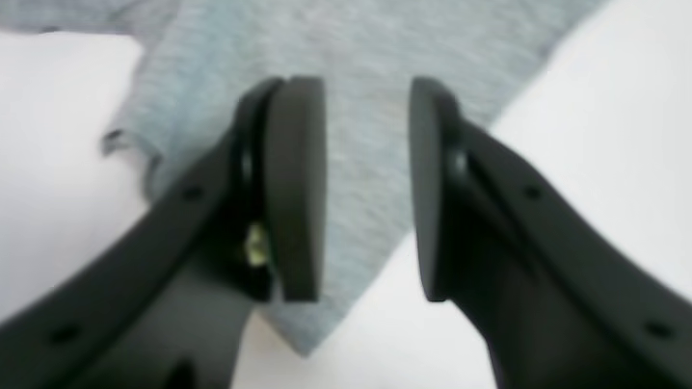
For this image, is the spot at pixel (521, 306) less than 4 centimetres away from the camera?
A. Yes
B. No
B.

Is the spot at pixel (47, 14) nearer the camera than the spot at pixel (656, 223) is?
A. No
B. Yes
A.

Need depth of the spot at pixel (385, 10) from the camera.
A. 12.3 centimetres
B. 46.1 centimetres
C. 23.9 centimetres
C.

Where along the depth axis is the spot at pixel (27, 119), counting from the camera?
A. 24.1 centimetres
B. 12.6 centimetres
A.

